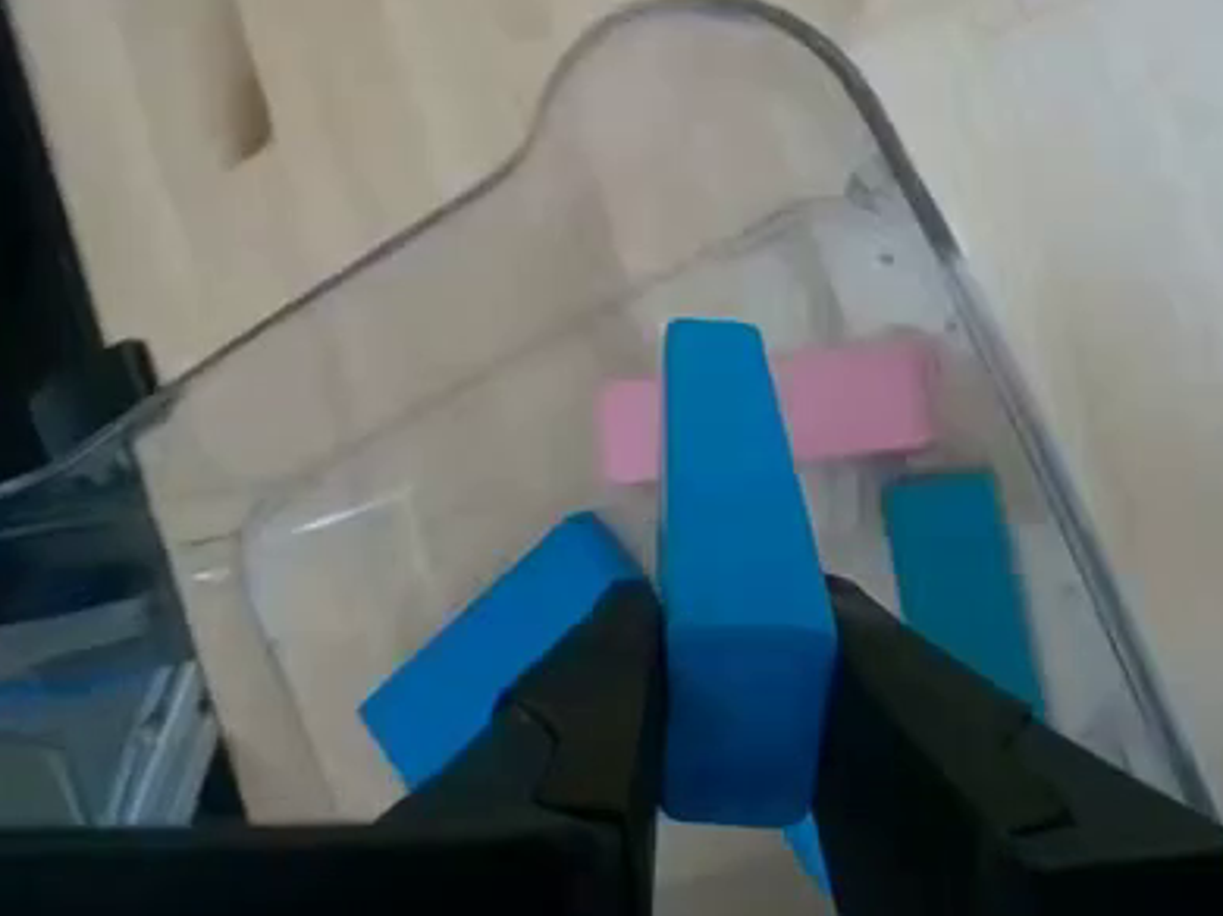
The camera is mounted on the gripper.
**Question:** To grasp the blue block at (x=751, y=638), what opening width is needed?
**Answer:** 0.6 inches

**Question:** closer one? the blue block at (x=751, y=638) / the pink block at (x=854, y=390)
**Answer:** The blue block

